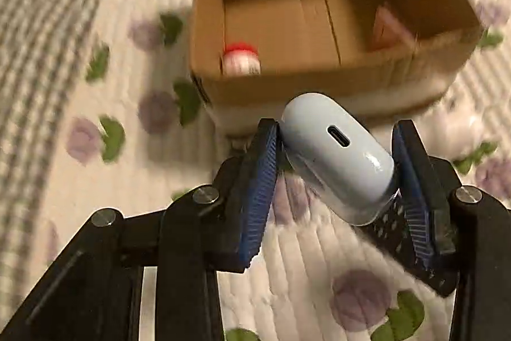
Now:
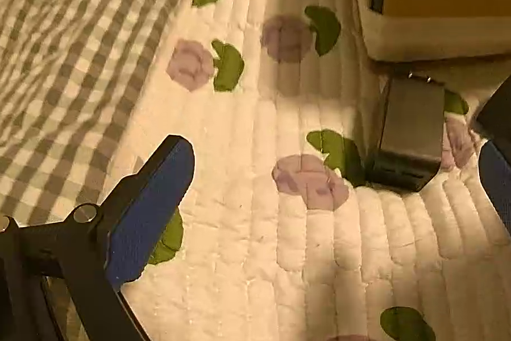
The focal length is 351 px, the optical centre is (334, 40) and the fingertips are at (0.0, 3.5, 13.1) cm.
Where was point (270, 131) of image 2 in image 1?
[144, 196]
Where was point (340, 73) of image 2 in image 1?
[199, 142]
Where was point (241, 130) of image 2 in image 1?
[123, 196]
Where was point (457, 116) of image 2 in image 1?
[296, 178]
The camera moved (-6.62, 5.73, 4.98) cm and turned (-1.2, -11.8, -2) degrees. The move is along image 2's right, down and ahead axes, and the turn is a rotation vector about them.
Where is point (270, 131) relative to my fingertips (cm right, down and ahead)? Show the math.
Same point in image 1: (144, 196)
Lens distortion: too large to triangulate
Depth by eye: about 21.6 cm
Right of the camera: about -4.1 cm
Down from the camera: about 5.8 cm
Offset = (right, down, depth) - fingertips = (-4.1, 5.8, 21.6) - (0.0, 3.5, 13.1) = (-4.1, 2.3, 8.5) cm
Between the fingers? no
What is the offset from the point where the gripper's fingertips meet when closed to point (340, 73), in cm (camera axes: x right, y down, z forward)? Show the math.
Same point in image 1: (199, 142)
Lens distortion: too large to triangulate
Depth by eye: about 25.6 cm
Right of the camera = (x - centre x) * depth / focal length = (340 - 334) * 25.6 / 351 = 0.4 cm
Down from the camera = (y - centre y) * depth / focal length = (73 - 40) * 25.6 / 351 = 2.4 cm
Offset = (right, down, depth) - fingertips = (0.4, 2.4, 25.6) - (0.0, 3.5, 13.1) = (0.4, -1.1, 12.5) cm
Between the fingers? no
